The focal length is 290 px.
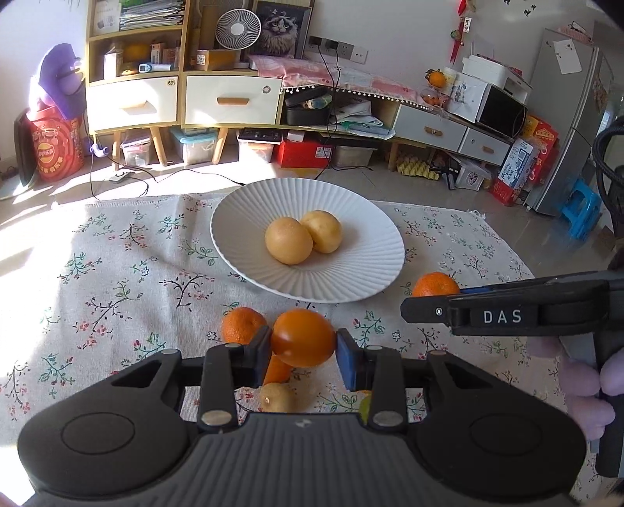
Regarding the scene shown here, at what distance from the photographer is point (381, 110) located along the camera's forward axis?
1176 mm

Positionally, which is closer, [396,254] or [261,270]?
[261,270]

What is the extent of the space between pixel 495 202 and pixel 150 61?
6.534 ft

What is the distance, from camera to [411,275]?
337 mm

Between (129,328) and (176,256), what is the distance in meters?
0.094

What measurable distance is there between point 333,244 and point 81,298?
10.43 inches

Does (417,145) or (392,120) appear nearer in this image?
(392,120)

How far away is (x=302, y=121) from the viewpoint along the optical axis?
1.058 meters

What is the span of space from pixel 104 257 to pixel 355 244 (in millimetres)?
282

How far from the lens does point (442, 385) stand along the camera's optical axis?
0.071 meters

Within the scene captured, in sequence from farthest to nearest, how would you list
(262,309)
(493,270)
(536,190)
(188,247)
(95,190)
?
(536,190), (95,190), (493,270), (188,247), (262,309)

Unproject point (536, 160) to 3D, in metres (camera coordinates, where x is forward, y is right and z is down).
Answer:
(1.312, 1.497, -0.679)

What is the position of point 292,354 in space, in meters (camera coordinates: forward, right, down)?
(0.133, -0.005, 0.041)

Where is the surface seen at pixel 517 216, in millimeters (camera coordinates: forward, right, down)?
(1475, 1382, -324)

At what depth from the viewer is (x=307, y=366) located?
138 millimetres

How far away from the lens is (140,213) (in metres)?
0.324

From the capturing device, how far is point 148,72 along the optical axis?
0.764 metres

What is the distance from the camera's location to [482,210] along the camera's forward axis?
137.1cm

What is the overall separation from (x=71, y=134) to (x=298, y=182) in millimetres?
1153

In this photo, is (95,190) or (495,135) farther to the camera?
(495,135)

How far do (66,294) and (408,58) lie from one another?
1661 mm

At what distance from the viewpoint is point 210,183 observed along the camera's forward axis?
39.69 inches

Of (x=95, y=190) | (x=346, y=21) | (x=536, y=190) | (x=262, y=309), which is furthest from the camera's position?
(x=536, y=190)
